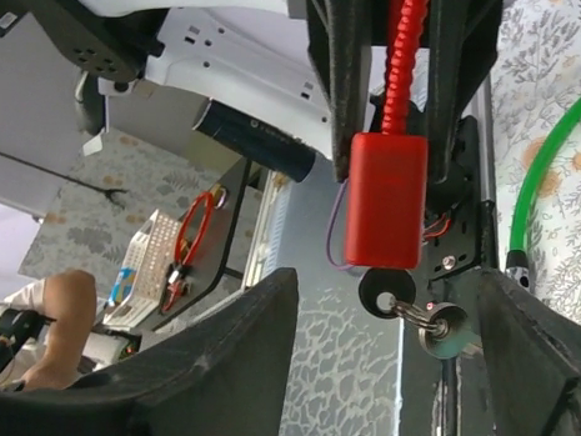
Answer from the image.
Operator: How far apart are point (545, 60) and point (168, 134) in real space, point to point?
A. 2139 millimetres B. 4300 millimetres C. 1064 millimetres
Robot: A.
Operator: If I'm looking through this camera, how far away is point (545, 60)?
A. 544 millimetres B. 1555 millimetres C. 2630 millimetres D. 920 millimetres
Robot: A.
Operator: I'd like the distance from the camera to point (170, 198).
A. 1614 millimetres B. 2464 millimetres
Robot: B.
